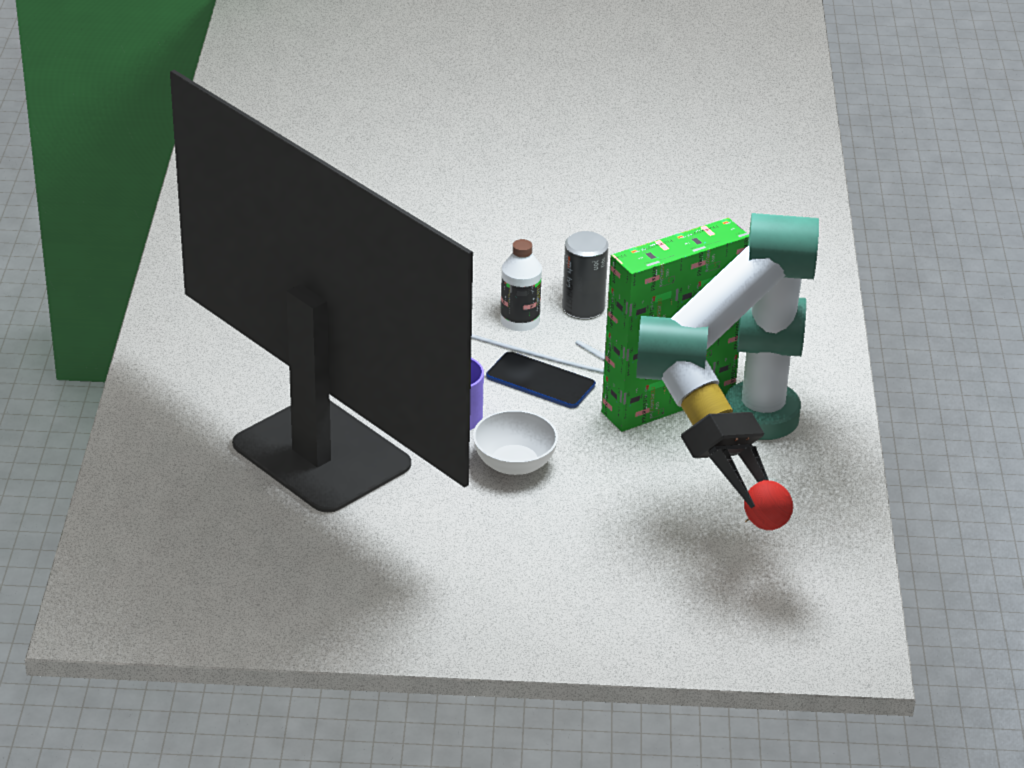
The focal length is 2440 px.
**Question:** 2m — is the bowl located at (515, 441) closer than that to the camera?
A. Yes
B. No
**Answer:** B. No

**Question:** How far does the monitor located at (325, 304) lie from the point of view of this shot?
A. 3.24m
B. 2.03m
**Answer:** A. 3.24m

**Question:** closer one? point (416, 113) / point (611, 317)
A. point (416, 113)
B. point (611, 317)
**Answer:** B. point (611, 317)

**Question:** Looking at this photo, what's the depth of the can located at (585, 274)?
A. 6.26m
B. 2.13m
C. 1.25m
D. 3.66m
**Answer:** D. 3.66m

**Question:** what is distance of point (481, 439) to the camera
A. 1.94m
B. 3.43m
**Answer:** B. 3.43m

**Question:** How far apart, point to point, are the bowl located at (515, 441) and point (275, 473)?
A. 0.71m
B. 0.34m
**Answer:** B. 0.34m

